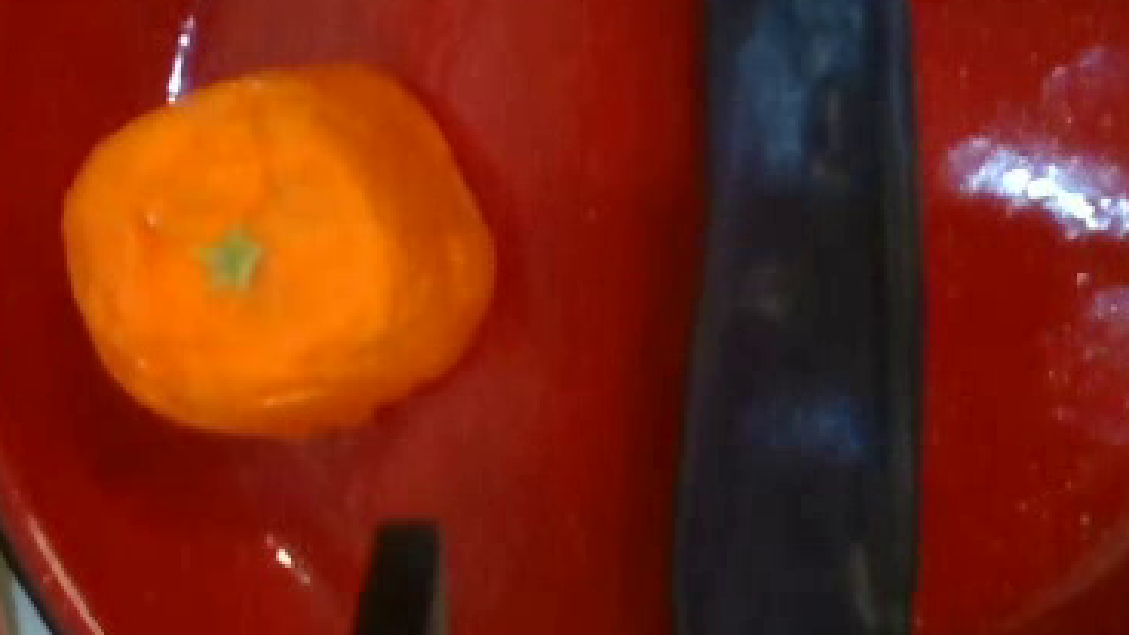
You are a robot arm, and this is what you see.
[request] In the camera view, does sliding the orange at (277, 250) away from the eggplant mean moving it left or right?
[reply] left
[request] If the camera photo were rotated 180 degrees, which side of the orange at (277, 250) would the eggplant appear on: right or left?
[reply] left
